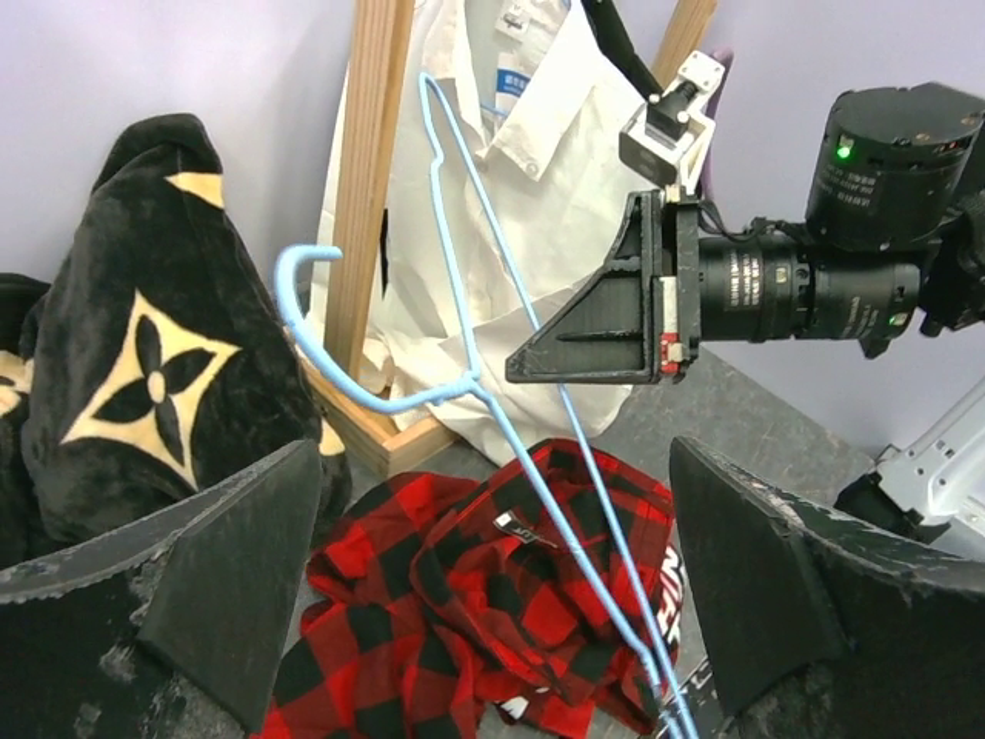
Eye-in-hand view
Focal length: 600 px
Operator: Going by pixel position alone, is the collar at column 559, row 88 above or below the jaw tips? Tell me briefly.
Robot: In the frame, the collar at column 559, row 88 is above the jaw tips.
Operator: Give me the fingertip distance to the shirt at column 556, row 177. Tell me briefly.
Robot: From the fingertips, the distance to the shirt at column 556, row 177 comes to 42.1 cm.
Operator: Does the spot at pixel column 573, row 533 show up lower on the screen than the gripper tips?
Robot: Yes.
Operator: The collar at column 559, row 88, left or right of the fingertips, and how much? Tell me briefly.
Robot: Taken left-right from the claw, the collar at column 559, row 88 is located 5.2 cm right.
